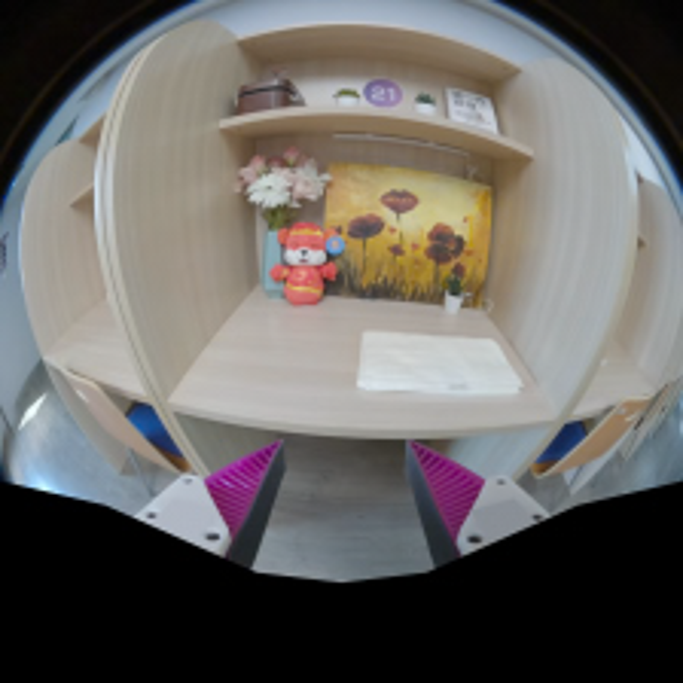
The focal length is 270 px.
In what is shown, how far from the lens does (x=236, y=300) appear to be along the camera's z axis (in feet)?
2.29

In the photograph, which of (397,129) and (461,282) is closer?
(397,129)

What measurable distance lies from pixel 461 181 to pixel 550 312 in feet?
1.45

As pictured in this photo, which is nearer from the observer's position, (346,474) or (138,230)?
(138,230)

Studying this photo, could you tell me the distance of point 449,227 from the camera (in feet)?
2.18

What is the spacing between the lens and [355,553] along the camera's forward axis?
78.2cm

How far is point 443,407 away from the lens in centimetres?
42.2

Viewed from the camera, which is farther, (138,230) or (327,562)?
(327,562)

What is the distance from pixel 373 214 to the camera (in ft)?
2.21

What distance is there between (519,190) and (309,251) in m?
0.58

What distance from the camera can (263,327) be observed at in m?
0.62

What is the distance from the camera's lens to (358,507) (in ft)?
3.16

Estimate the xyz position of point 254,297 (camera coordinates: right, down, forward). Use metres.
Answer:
(-0.264, -0.131, 0.769)

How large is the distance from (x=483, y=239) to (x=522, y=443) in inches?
22.39

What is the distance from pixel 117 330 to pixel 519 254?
45.54 inches

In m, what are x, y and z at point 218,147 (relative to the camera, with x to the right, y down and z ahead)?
(-0.280, -0.435, 0.430)

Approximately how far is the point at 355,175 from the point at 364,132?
0.14 m

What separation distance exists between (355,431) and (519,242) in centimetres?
58.9

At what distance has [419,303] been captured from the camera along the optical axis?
761 millimetres

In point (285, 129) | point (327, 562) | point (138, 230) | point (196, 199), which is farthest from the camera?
point (327, 562)

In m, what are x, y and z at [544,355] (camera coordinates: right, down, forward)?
(0.429, 0.031, 0.444)

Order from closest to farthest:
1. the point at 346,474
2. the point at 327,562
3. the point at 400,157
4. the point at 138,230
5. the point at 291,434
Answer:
1. the point at 138,230
2. the point at 400,157
3. the point at 327,562
4. the point at 346,474
5. the point at 291,434

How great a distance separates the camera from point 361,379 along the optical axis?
46.4cm
